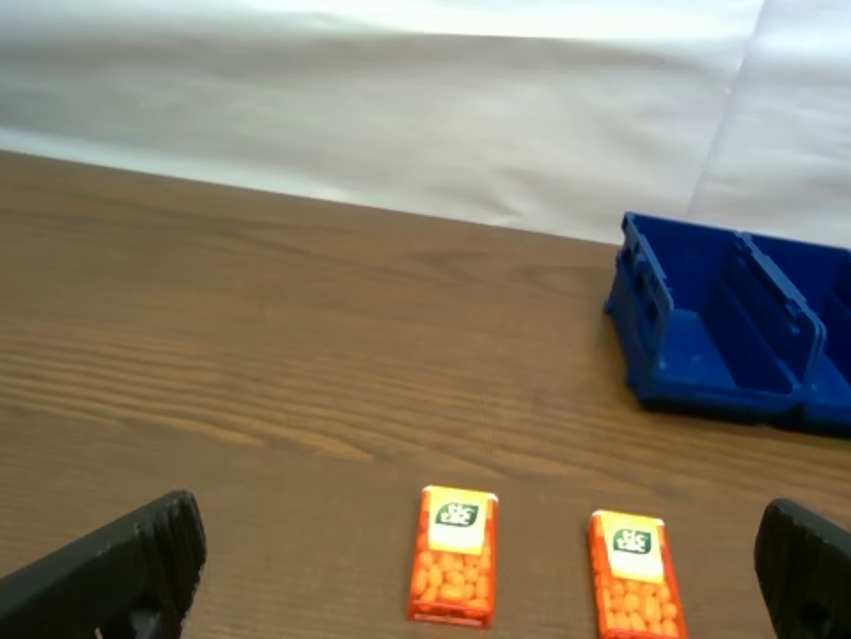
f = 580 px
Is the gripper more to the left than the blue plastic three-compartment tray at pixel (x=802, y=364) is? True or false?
true
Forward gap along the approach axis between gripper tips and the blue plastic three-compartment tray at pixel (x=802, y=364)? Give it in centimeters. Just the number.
25.4
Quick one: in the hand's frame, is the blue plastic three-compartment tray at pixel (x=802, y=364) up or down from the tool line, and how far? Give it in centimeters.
11.2 down
